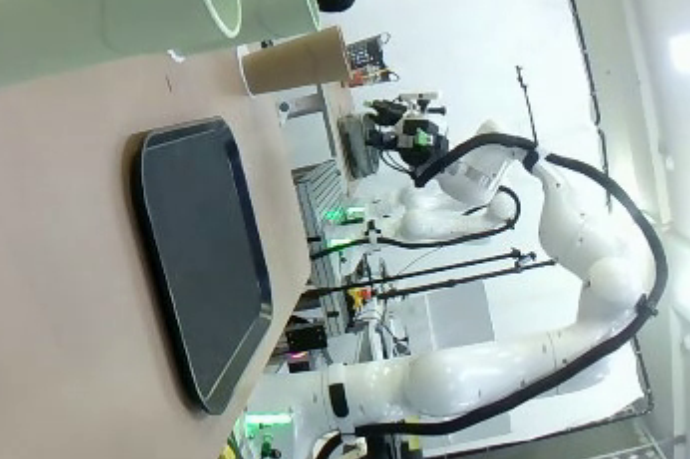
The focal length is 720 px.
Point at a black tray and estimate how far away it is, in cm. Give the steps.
Location: (190, 194)
Endpoints: (173, 128), (237, 382)
Size in the image = sqrt((237 - 173)^2 + (382 - 128)^2) = 262 px
Physical size: about 27.5 cm
Distance = focal length * physical size / size in the image = 720 * 27.5 / 262 = 75.6 cm
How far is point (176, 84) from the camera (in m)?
0.80
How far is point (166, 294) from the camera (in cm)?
61.5
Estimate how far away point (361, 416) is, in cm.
112.6
